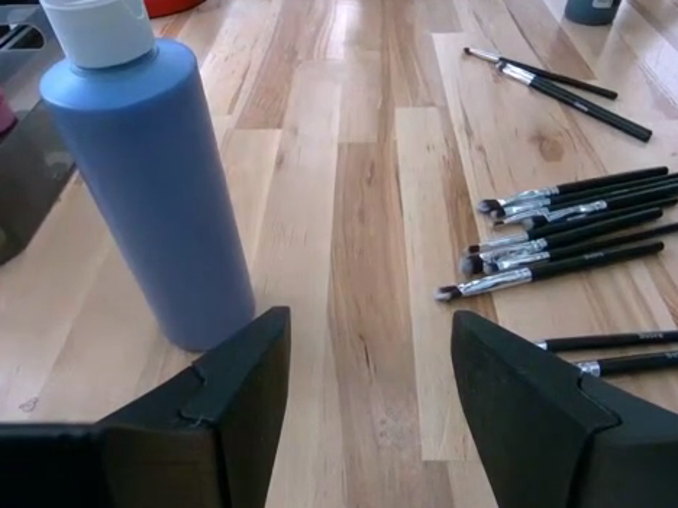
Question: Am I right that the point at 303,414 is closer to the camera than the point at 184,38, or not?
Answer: yes

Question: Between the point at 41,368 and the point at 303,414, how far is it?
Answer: Straight line: 134 mm.

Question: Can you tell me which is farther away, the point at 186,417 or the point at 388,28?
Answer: The point at 388,28, by depth.

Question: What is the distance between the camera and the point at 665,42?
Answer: I'd say 453 mm.

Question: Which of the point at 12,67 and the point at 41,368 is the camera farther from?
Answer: The more distant is the point at 12,67.

